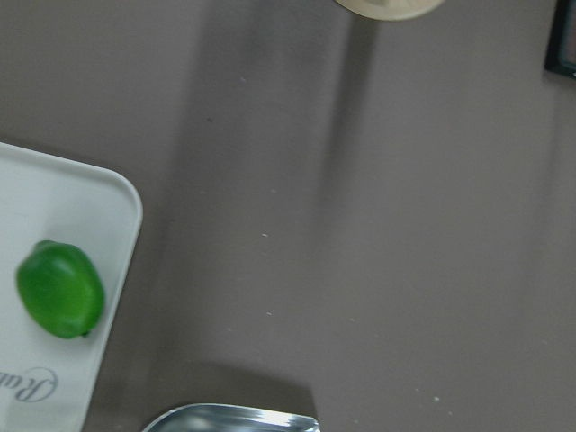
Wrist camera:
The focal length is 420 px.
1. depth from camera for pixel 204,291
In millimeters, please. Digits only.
331
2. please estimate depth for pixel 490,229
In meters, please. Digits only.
0.360
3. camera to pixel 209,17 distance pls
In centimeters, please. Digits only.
34.0
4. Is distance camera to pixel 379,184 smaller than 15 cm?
No
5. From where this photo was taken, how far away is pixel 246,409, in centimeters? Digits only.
30.6
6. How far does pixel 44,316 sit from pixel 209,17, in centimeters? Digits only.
25.7
